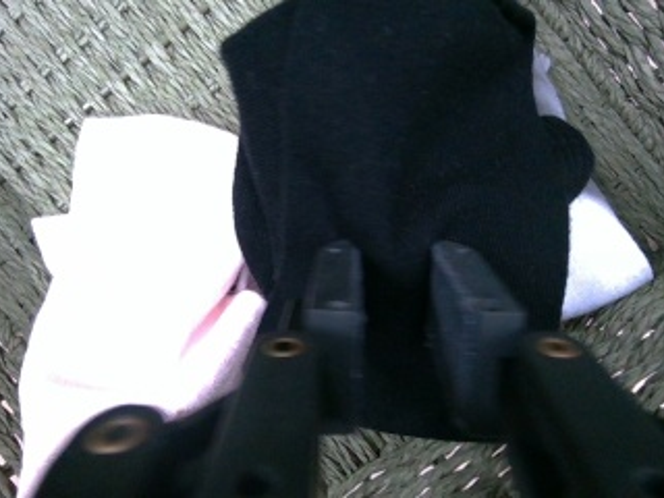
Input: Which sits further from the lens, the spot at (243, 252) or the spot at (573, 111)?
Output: spot at (573, 111)
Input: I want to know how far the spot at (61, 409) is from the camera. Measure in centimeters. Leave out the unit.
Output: 13.9
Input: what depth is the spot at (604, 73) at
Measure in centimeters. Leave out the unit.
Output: 16.4
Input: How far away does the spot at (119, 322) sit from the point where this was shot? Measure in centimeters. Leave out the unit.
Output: 14.7
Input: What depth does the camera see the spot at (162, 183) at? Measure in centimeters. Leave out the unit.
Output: 16.6
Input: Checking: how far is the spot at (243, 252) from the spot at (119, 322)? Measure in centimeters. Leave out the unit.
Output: 4.7
